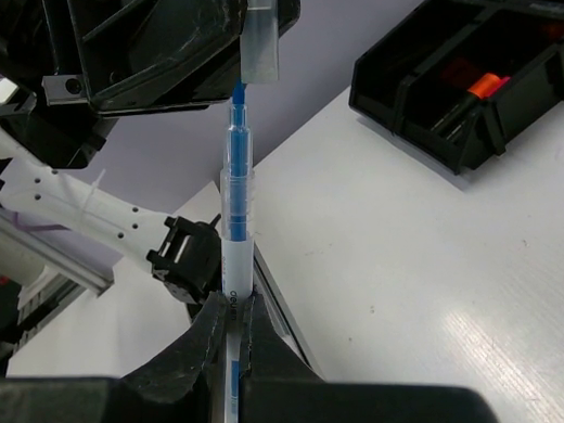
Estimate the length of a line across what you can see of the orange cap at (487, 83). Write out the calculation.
Actual span ≈ 3.2 cm
Edge pixels: (477, 95), (496, 75)
Apparent span = √((496 - 477)² + (95 - 75)²) = 28 px
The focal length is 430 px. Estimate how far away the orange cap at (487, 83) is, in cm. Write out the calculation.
Depth = focal length × actual span / apparent span = 430 × 3.2 / 28 = 49.1 cm
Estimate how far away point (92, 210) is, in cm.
47.9
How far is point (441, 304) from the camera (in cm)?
41.8
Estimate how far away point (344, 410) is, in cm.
3.2
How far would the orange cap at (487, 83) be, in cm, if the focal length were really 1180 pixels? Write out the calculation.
Depth = focal length × actual span / apparent span = 1180 × 3.2 / 28 = 134.9 cm
